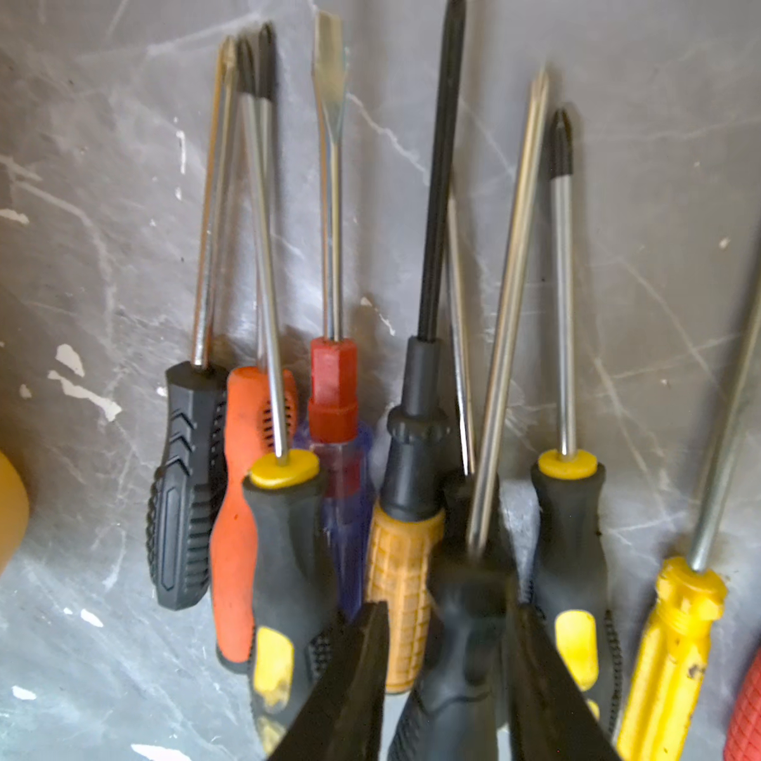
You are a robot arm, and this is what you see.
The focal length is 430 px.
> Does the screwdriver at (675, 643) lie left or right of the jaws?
right
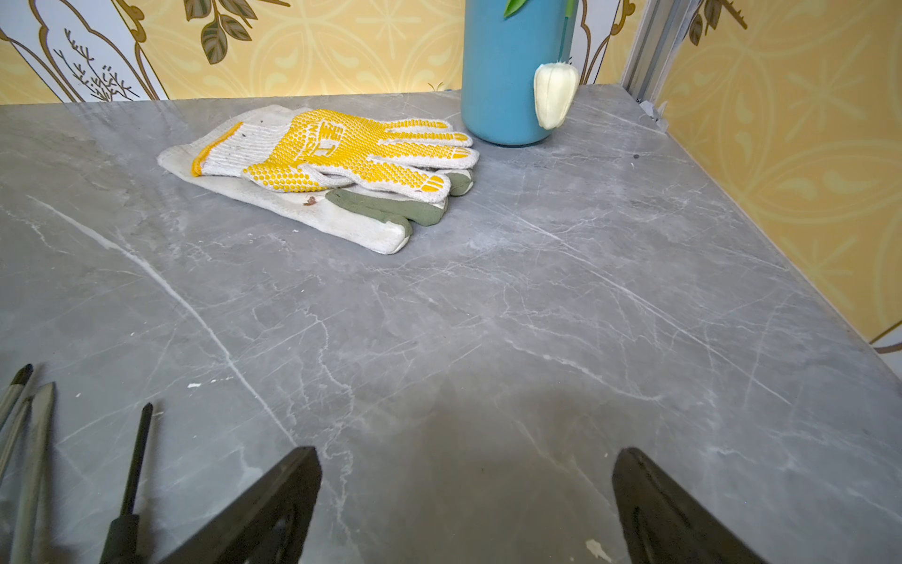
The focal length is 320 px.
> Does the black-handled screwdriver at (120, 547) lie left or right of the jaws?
left
